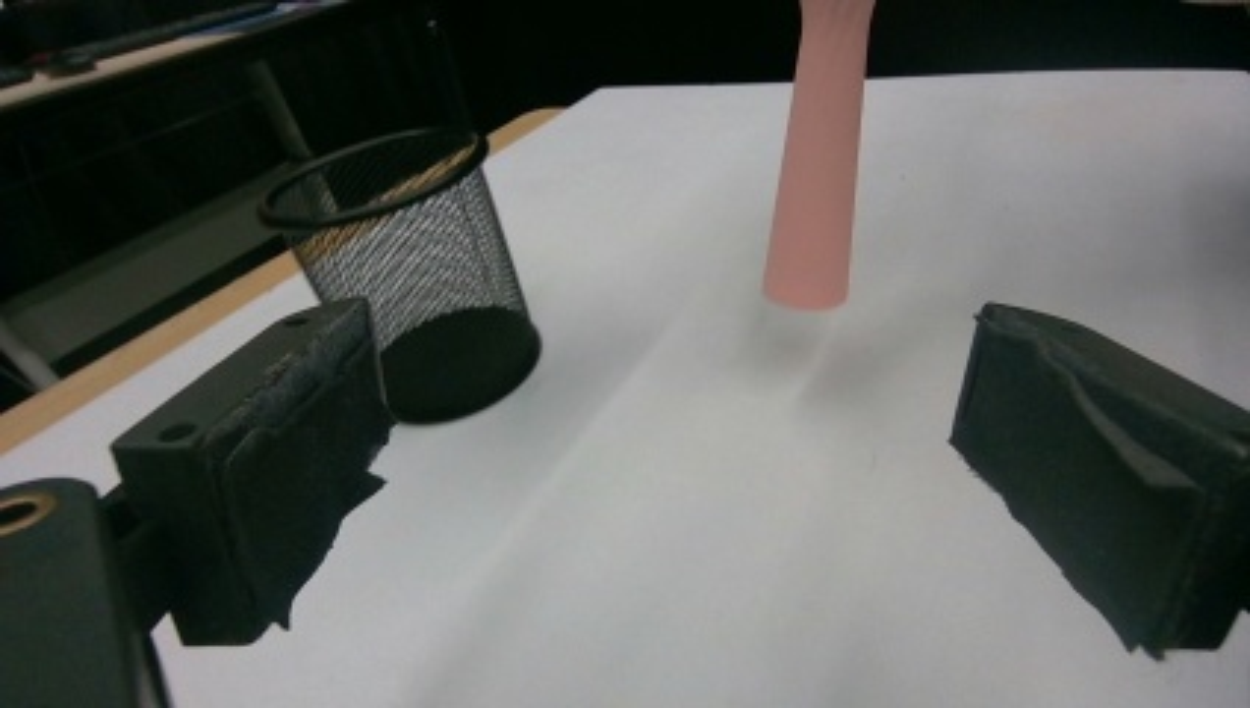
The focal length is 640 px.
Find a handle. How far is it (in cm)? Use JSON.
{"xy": [818, 163], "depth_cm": 21.0}
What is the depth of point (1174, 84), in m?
0.429
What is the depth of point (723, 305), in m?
0.308
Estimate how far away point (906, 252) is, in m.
0.317
